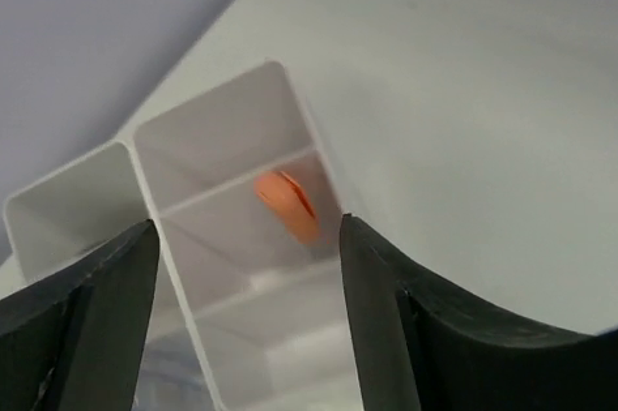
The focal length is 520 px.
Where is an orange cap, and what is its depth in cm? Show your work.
Location: (280, 192)
Edge pixels: (278, 216), (304, 192)
Span in pixels = sqrt((304 - 278)**2 + (216 - 192)**2) = 35 px
Real span ~ 1.7 cm
Distance = focal length * real span / span in pixels = 520 * 1.7 / 35 = 25.3 cm
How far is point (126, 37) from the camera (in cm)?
50.1
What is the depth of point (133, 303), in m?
0.12
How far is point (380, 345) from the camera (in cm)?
9.7
